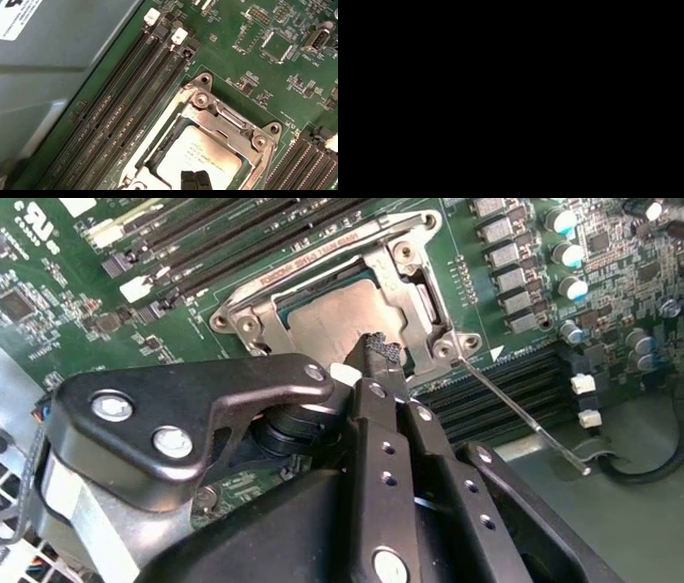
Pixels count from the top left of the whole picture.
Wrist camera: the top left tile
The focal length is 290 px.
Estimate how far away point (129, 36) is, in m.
0.19
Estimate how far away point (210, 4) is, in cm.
19.1
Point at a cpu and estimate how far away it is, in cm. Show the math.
Position in the image: (198, 157)
Endpoints: (169, 149), (225, 189)
Span in pixels = sqrt((225 - 169)**2 + (189 - 149)**2) = 69 px
Actual span ~ 4.3 cm
Distance from the camera = focal length * actual span / span in pixels = 290 * 4.3 / 69 = 18.1 cm
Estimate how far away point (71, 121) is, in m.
0.19
